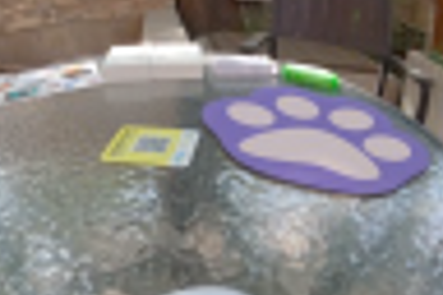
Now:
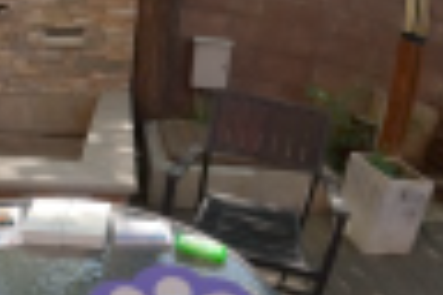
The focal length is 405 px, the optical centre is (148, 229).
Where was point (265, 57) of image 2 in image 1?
out of view
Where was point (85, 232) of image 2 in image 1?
[177, 64]
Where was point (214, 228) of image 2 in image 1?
hidden
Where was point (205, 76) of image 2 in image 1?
out of view
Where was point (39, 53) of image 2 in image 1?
out of view
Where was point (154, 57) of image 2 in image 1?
out of view
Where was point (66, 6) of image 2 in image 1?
out of view
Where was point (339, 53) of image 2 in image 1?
out of view
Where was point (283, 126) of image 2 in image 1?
[347, 9]
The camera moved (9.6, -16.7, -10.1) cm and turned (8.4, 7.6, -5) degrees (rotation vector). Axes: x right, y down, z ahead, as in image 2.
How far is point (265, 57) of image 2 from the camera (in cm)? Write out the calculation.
Same point in image 1: out of view, so can't triangulate
Depth by eye ≈ 326.6 cm
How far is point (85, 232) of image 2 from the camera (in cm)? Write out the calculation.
Same point in image 1: (177, 64)
Lens distortion: too large to triangulate
Depth by eye ≈ 70.0 cm
